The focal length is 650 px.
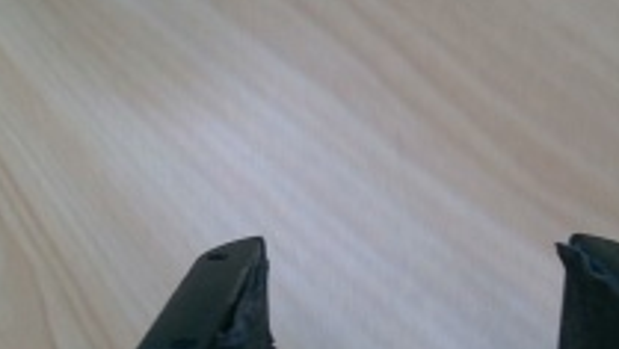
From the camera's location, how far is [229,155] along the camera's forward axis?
170mm

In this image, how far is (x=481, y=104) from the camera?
0.187m

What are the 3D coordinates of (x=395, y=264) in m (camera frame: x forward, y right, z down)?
(0.153, 0.021, 0.022)

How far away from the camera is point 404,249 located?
0.156 meters

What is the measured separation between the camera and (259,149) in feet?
0.563

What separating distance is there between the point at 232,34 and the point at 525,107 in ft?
0.292

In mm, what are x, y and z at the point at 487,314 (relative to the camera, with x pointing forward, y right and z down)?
(146, 42, 33)

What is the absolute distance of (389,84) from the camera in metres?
0.189

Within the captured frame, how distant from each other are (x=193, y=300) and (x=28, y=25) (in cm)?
14.2

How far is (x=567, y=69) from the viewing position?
19.9 centimetres

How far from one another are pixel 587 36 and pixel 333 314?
13.3 cm

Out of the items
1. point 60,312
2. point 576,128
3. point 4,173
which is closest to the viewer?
point 60,312

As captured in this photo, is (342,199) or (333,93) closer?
(342,199)

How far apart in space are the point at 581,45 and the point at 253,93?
10.8 centimetres

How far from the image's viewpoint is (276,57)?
193 millimetres

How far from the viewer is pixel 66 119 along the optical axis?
174 mm

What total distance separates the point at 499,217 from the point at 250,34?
0.091 meters

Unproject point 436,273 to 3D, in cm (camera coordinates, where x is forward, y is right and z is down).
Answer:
(15.2, 3.1, 2.4)

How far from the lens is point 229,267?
9.1 cm

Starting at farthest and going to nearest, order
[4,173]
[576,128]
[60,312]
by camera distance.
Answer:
[576,128] > [4,173] > [60,312]

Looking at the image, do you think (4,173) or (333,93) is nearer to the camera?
(4,173)
